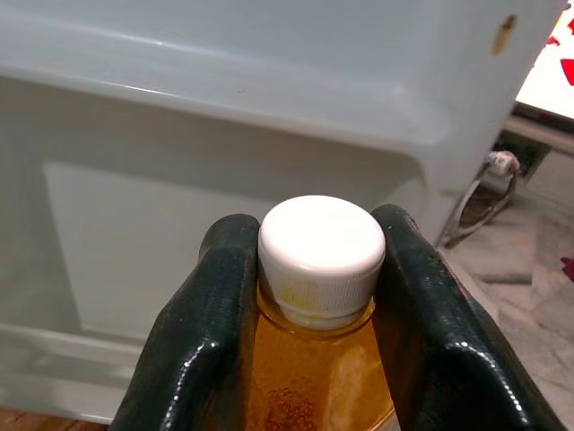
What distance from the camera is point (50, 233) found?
0.323m

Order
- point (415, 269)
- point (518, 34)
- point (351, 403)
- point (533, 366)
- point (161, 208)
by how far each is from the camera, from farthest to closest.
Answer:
point (533, 366), point (161, 208), point (518, 34), point (351, 403), point (415, 269)

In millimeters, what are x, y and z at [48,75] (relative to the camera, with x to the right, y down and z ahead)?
(-121, -69, 183)

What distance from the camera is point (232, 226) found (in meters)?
0.081

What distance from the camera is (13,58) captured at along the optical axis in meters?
0.182

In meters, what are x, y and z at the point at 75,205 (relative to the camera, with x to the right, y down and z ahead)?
(-0.179, -0.006, 0.306)

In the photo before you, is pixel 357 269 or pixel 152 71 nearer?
pixel 357 269

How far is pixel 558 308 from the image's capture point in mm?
1057

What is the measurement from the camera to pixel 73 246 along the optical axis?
0.333 metres

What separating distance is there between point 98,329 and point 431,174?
373 millimetres

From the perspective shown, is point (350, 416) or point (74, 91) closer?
point (350, 416)

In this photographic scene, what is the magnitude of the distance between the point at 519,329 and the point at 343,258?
1118 mm

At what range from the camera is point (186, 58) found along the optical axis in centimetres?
20.1

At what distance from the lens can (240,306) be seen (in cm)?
6.2

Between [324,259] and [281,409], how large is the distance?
0.159 feet

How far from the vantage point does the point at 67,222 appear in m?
0.317

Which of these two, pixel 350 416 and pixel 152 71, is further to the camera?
pixel 152 71

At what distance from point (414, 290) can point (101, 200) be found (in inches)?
11.64

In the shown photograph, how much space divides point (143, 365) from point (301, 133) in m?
0.155

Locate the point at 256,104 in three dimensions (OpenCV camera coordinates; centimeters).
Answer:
(-1.6, -5.7, 19.2)

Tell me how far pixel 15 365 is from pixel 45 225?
130 mm

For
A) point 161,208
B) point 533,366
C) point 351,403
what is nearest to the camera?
point 351,403

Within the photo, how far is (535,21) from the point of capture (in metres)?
0.142
